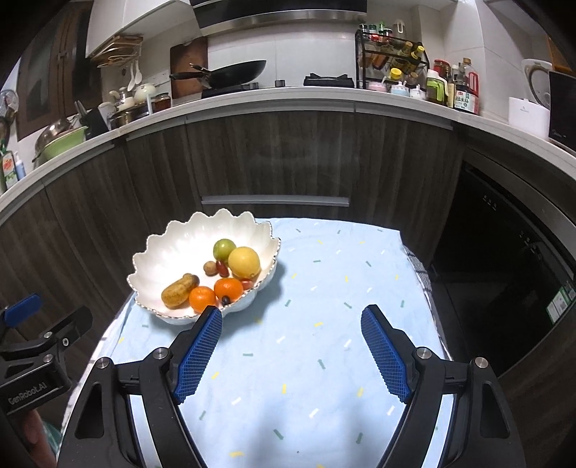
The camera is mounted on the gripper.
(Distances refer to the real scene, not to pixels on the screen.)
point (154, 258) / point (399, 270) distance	49 cm.
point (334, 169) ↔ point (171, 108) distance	63 cm.
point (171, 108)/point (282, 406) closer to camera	Point (282, 406).
